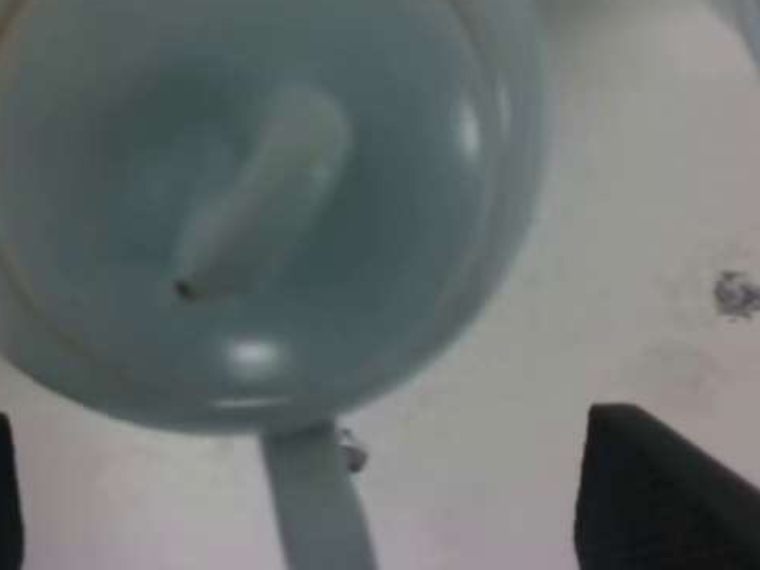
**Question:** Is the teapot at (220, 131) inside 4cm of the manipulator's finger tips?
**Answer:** No.

